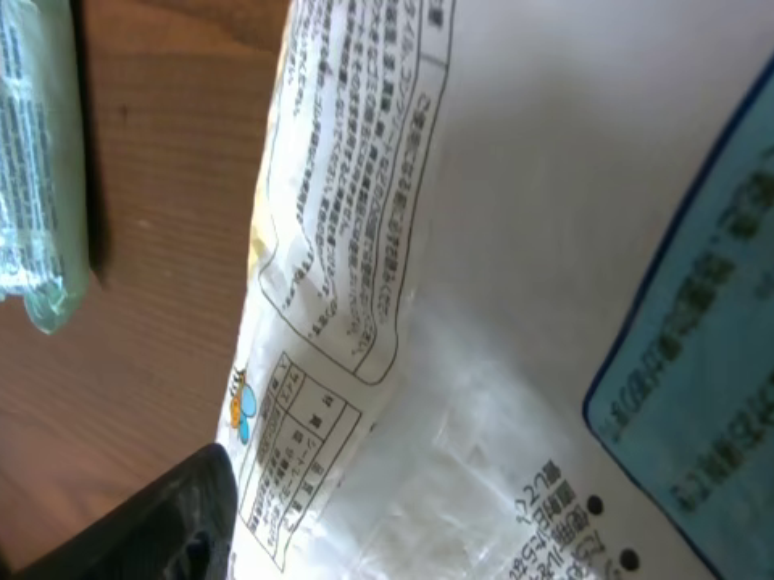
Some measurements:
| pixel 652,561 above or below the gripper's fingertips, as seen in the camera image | Below |
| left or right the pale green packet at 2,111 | Left |
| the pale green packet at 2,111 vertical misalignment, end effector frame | Up by 0.055 metres |
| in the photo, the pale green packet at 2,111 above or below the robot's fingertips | Above |
